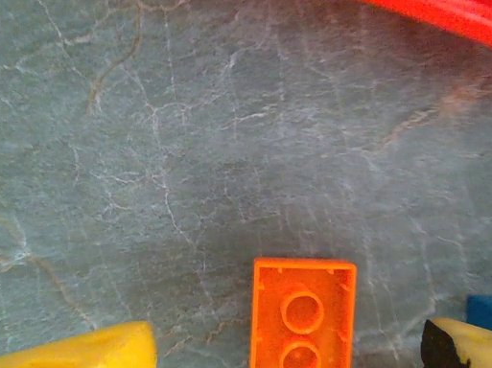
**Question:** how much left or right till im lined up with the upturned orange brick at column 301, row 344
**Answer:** Right by 0.005m.

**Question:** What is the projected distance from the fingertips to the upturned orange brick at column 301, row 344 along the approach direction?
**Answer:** 0.017m.

